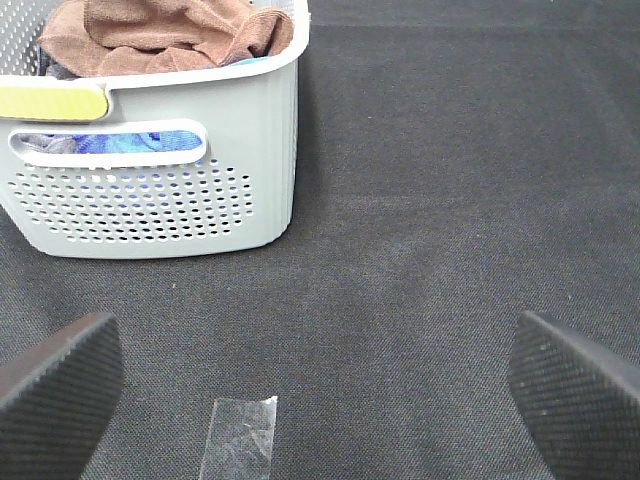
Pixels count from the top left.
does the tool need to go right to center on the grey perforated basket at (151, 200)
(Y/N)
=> N
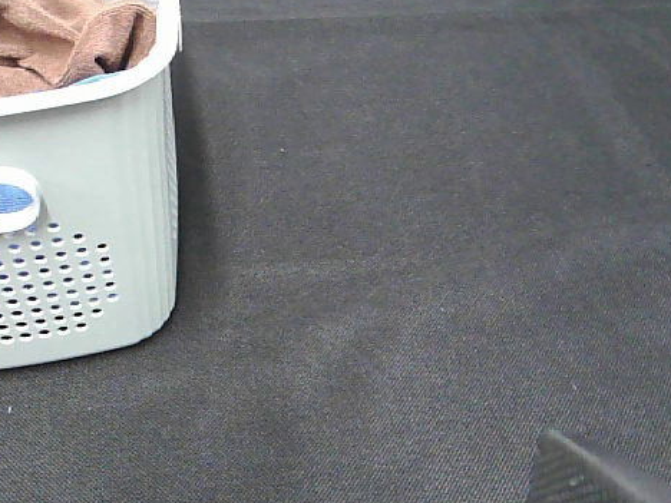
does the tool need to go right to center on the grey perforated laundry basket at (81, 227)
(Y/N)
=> N
